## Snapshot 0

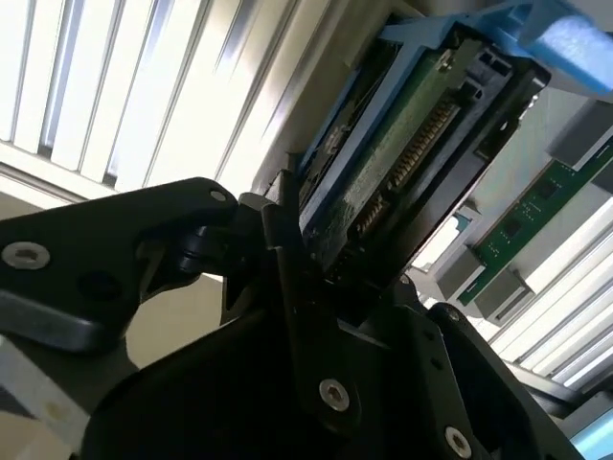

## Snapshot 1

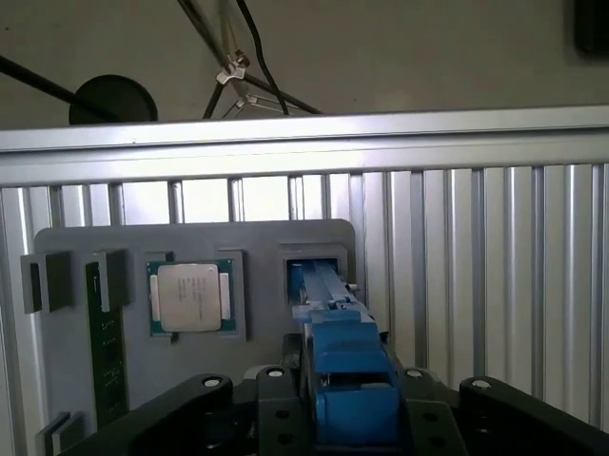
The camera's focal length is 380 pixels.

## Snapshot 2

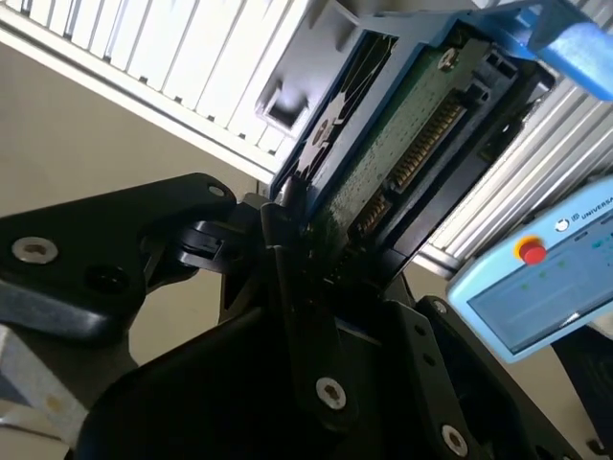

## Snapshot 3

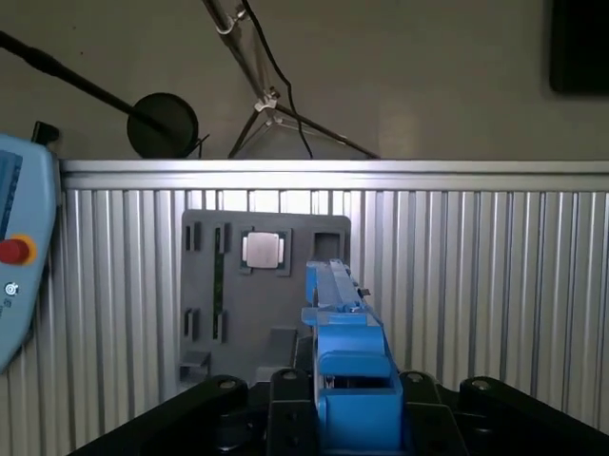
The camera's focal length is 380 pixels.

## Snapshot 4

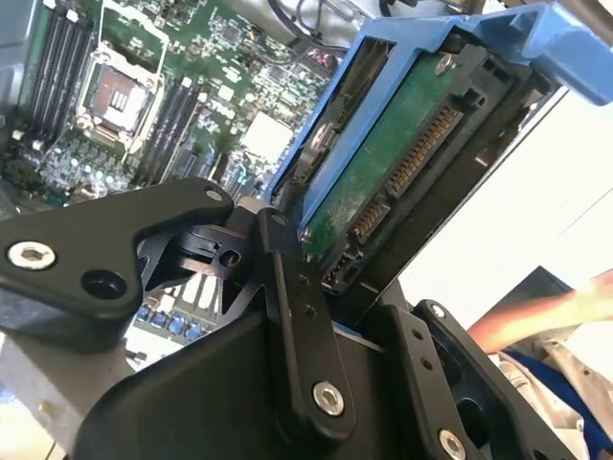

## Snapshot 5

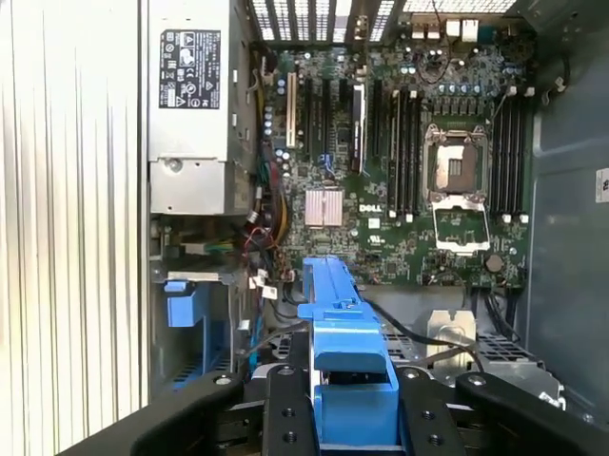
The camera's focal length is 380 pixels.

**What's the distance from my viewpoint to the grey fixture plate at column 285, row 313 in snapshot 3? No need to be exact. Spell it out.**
forty-six centimetres

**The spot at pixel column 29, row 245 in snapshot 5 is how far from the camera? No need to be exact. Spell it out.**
thirty-two centimetres

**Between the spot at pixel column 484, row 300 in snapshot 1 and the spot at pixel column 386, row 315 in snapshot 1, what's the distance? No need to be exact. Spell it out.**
seven centimetres

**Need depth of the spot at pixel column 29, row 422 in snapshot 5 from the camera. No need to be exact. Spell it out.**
thirty-three centimetres

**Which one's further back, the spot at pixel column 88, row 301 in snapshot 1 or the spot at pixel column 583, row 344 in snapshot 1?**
the spot at pixel column 583, row 344 in snapshot 1

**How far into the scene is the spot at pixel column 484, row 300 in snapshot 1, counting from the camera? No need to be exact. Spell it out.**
twenty-five centimetres

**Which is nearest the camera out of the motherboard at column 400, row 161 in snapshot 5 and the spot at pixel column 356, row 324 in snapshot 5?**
the spot at pixel column 356, row 324 in snapshot 5

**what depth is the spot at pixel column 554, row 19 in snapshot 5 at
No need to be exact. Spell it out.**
thirty-seven centimetres

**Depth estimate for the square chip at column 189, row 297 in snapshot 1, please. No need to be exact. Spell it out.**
twenty-three centimetres

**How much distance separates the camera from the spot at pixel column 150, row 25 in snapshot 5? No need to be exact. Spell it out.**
thirty-one centimetres

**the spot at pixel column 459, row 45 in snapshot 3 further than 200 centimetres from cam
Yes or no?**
no

